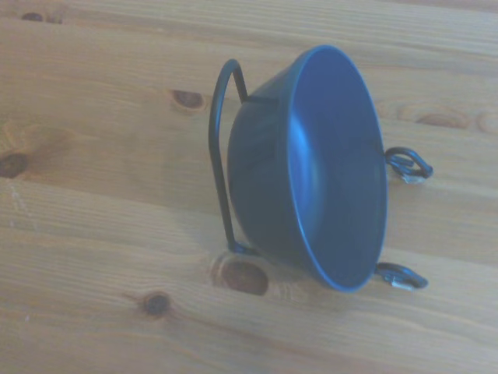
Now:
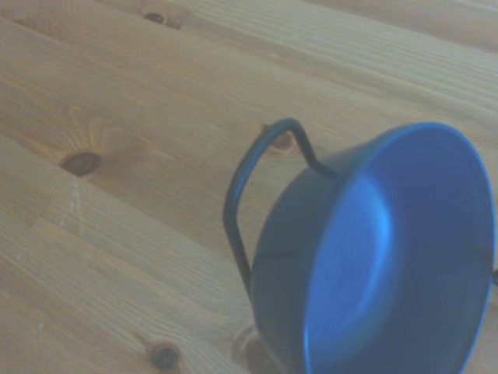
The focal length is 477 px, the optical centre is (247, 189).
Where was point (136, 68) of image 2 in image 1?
[31, 66]
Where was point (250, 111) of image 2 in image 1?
[158, 81]
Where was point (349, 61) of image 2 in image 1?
[229, 22]
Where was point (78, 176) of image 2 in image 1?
[12, 178]
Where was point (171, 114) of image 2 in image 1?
[83, 101]
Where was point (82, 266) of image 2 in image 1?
[48, 256]
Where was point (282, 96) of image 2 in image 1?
[181, 63]
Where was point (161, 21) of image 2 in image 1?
[40, 19]
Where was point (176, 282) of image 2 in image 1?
[143, 241]
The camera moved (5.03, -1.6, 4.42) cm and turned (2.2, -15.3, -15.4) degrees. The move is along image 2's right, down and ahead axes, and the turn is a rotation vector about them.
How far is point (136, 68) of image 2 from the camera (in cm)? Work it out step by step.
In image 1: (31, 66)
Lens distortion: small
Corrected for the turn = (31, 66) rotated by (-2.2, 15.3, 15.4) degrees = (205, 61)
Disparity in x = 205 − 136 = 69 px
Pixels from centre = 205 − 247 = -42 px
Depth = (focal length × move right − pixels from centre × move ahead) ÷ disparity = (477 × 5.03 − (-42) × 4.42) ÷ 69 = (2399.31 − (-185.64)) ÷ 69 = 2584.95 ÷ 69 = 37.5 cm
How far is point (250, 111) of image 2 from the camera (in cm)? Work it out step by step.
In image 1: (158, 81)
Lens distortion: small
Corrected for the turn = (158, 81) rotated by (-2.2, 15.3, 15.4) degrees = (314, 98)
Disparity in x = 314 − 250 = 64 px
Pixels from centre = 314 − 247 = 67 px
Depth = (focal length × move right − pixels from centre × move ahead) ÷ disparity = (477 × 5.03 − 67 × 4.42) ÷ 64 = (2399.31 − 296.14) ÷ 64 = 2103.17 ÷ 64 = 32.9 cm
